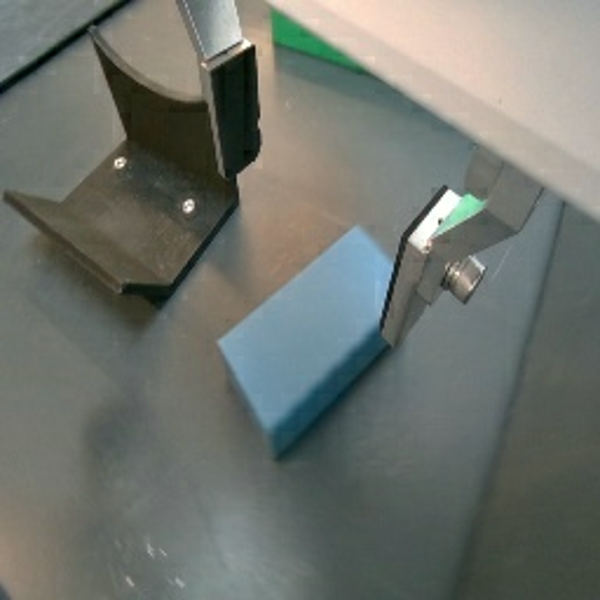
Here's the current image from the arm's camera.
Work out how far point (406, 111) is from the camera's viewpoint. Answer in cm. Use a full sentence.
Looking through the camera, point (406, 111) is about 32.5 centimetres away.
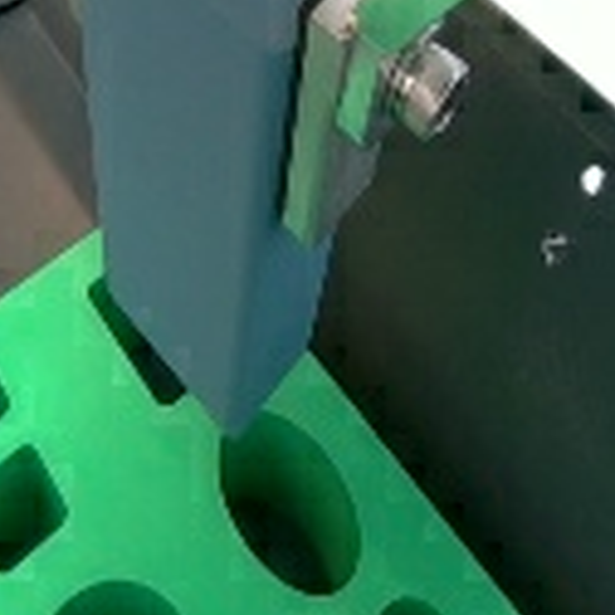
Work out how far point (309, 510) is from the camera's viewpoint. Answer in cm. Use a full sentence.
Looking through the camera, point (309, 510) is about 29.7 centimetres away.
